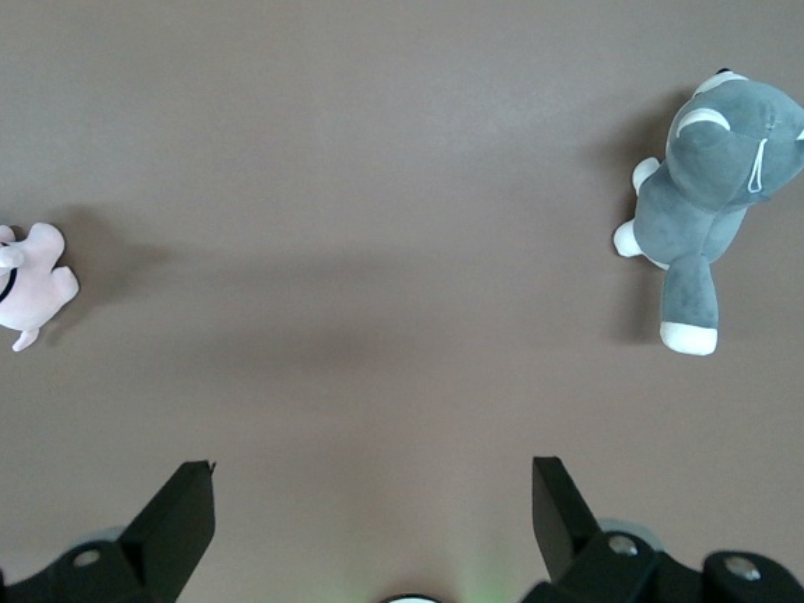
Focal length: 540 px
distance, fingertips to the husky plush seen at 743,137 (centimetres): 44.5
